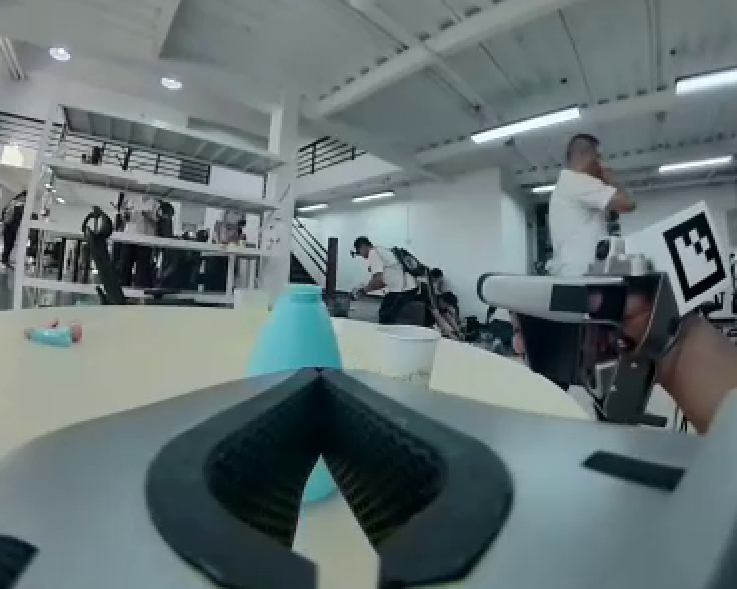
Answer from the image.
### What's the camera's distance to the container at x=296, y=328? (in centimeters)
Close to 18.9 cm.

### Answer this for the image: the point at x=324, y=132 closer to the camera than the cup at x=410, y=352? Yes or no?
no

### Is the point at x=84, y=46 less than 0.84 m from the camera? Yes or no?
no

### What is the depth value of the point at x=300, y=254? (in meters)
6.403 m or so.

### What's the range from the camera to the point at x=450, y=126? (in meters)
Estimated at 3.624 m.

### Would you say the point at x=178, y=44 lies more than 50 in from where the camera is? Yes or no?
yes

